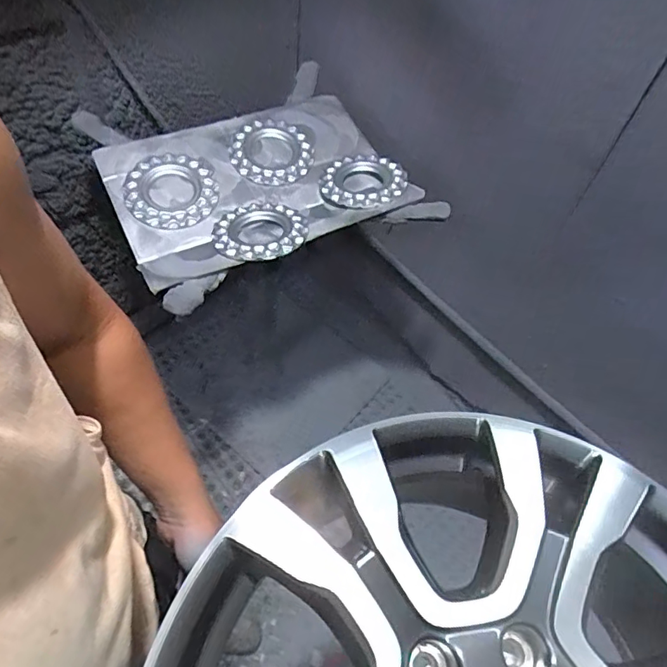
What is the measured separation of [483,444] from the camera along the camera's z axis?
1.471 feet

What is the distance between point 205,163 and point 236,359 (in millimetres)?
709

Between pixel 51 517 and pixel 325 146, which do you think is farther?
pixel 325 146

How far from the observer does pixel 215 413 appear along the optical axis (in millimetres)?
1459

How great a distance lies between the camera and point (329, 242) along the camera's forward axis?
4.939ft

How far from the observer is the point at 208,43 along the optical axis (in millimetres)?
1147

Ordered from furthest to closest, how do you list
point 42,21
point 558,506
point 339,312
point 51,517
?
point 339,312
point 42,21
point 558,506
point 51,517

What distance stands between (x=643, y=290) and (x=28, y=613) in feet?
3.692

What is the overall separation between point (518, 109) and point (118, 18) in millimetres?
830

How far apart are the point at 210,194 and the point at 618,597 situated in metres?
0.846

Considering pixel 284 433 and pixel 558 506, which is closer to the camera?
pixel 558 506

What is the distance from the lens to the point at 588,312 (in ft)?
3.673

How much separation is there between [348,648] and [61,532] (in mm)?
211

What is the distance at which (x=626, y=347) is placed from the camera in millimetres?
1117

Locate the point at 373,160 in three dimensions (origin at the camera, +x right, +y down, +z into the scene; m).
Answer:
(0.080, -0.352, 1.001)

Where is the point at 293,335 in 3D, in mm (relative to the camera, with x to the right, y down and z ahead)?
(-142, 8, 1768)

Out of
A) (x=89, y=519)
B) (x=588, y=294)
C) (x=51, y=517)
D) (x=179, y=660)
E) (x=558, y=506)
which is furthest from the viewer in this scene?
(x=588, y=294)

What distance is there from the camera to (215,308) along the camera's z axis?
1.545 meters

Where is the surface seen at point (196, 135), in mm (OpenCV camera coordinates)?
(-279, -404, 1010)

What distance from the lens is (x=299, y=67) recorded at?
46.54 inches

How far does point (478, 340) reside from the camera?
1.336 m

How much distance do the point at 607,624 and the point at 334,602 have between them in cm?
26.8

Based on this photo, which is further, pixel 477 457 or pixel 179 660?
pixel 477 457
